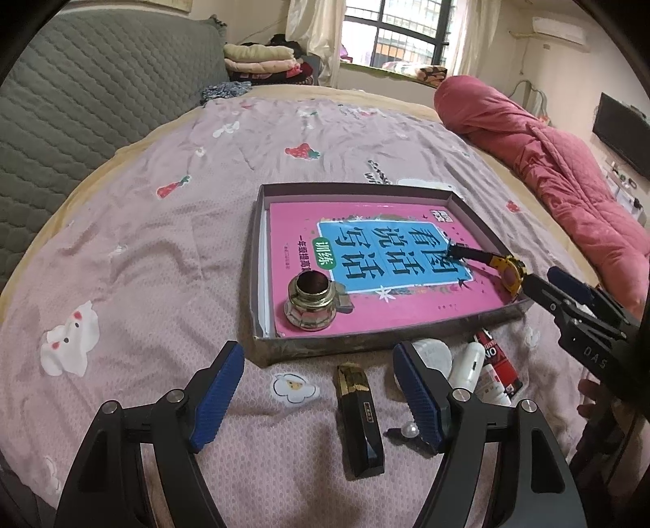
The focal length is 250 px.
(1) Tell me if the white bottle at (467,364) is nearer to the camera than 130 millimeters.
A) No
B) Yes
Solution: A
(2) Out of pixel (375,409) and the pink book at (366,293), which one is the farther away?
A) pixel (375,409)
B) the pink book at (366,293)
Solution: B
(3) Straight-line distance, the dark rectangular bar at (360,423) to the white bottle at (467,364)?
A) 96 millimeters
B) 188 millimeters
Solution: A
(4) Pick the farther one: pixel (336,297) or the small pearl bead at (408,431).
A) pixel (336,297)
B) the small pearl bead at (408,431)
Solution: A
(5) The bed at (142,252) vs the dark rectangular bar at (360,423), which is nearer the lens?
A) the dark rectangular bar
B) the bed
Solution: A
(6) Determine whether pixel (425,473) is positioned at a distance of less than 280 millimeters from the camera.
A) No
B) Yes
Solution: B
